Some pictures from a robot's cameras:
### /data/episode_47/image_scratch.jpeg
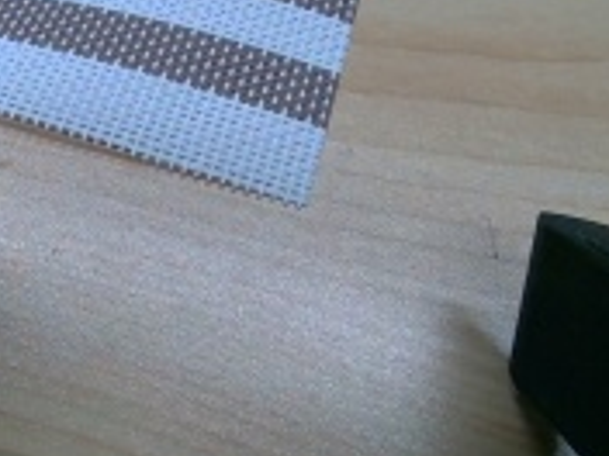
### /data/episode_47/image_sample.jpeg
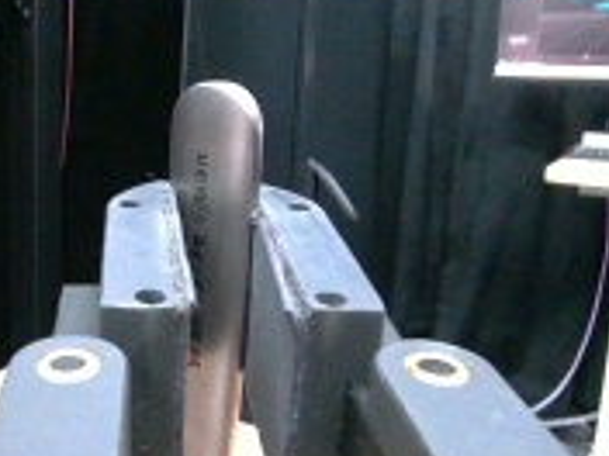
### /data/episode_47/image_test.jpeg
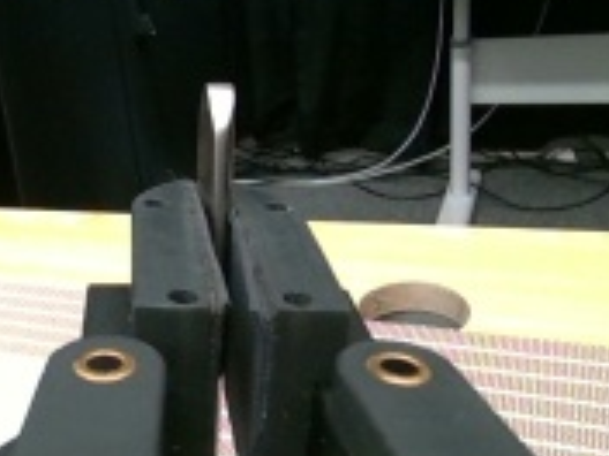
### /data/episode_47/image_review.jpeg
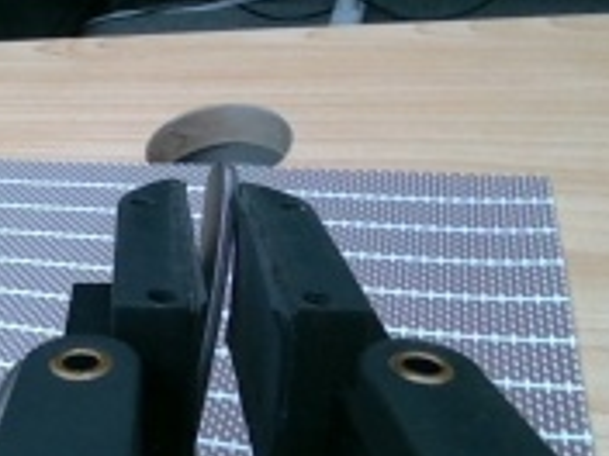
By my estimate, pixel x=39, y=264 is 8.4 inches from the camera.
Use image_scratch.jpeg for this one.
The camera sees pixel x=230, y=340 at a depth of 4.1 inches.
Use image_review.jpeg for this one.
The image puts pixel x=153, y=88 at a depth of 11.4 inches.
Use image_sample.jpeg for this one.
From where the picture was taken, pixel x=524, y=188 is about 79.8 inches away.
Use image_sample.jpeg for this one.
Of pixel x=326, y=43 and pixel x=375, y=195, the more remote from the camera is pixel x=375, y=195.
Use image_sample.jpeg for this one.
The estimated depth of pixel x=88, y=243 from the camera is 61.7 inches.
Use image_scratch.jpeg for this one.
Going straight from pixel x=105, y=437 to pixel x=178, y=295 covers 0.9 inches.
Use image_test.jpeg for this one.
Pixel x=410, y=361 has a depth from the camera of 3.0 inches.
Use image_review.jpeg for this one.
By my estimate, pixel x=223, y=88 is 11.3 inches from the camera.
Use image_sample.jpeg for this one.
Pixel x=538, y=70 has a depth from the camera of 69.2 inches.
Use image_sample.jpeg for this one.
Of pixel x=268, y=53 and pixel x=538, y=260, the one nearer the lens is pixel x=268, y=53.
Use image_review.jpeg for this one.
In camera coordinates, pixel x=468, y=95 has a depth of 10.6 inches.
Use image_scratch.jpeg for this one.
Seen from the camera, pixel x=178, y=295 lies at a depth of 4.1 inches.
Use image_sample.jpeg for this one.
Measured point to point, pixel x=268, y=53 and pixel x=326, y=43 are 6.1 inches apart.
